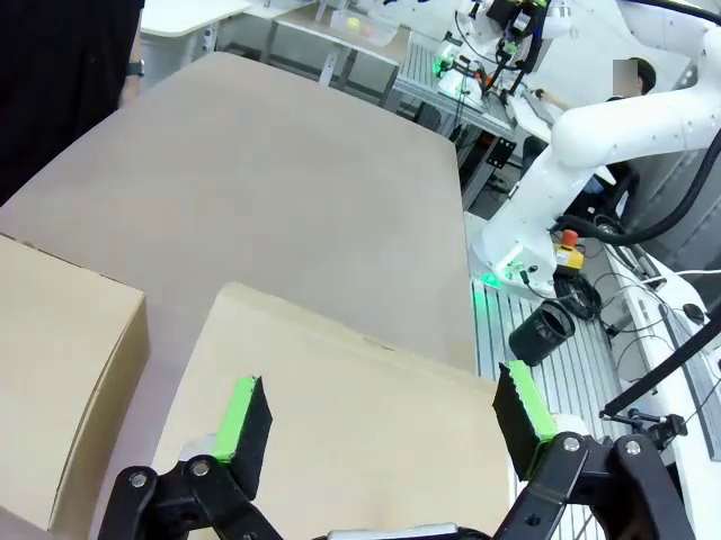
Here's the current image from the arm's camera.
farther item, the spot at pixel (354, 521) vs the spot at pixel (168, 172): the spot at pixel (168, 172)
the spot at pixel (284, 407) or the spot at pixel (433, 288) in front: the spot at pixel (284, 407)
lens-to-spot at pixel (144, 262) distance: 0.398 metres
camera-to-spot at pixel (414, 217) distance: 0.575 metres
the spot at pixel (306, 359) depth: 0.372 metres
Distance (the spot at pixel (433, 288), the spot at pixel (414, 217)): 0.135 metres
